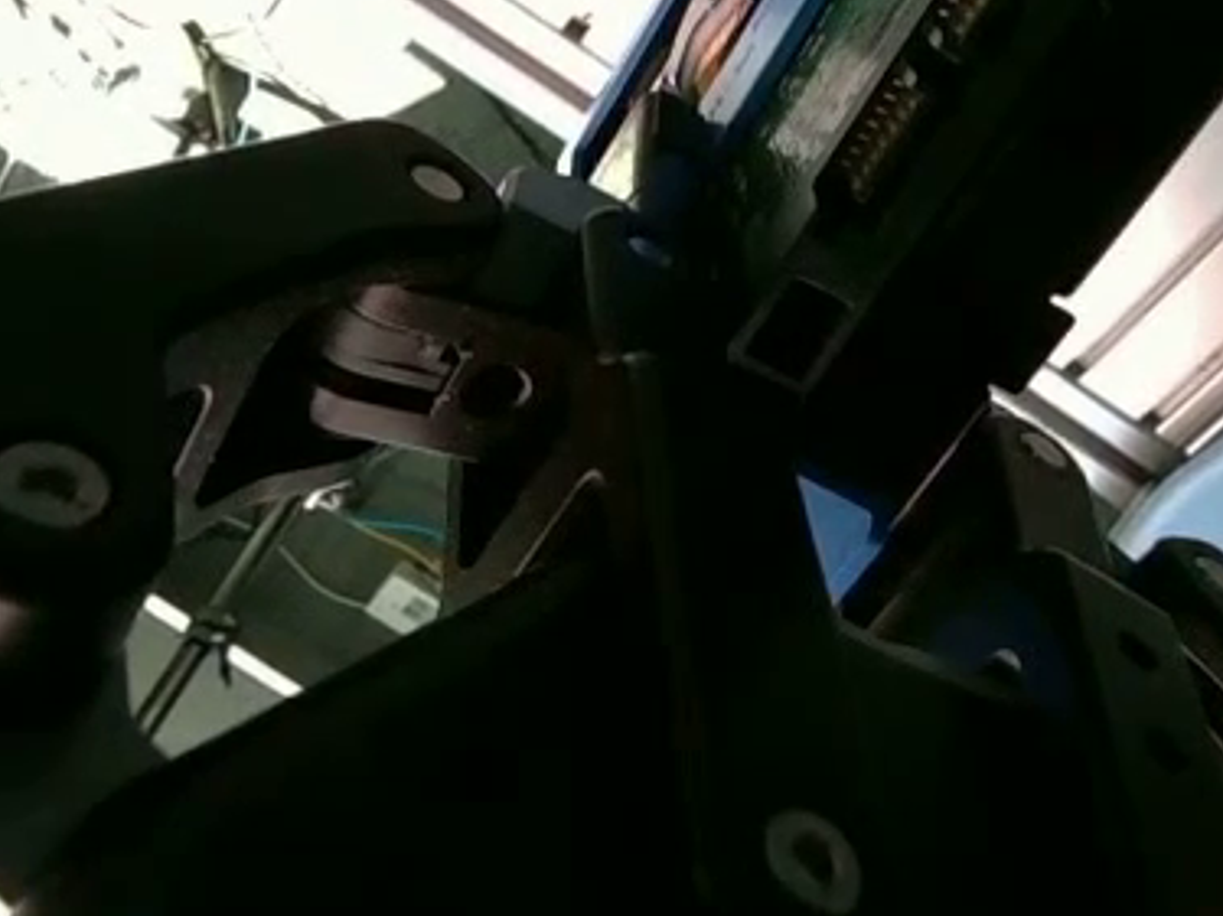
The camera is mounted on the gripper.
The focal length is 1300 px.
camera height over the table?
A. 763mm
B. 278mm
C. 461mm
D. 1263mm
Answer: C
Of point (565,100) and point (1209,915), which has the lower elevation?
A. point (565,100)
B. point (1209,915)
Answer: A
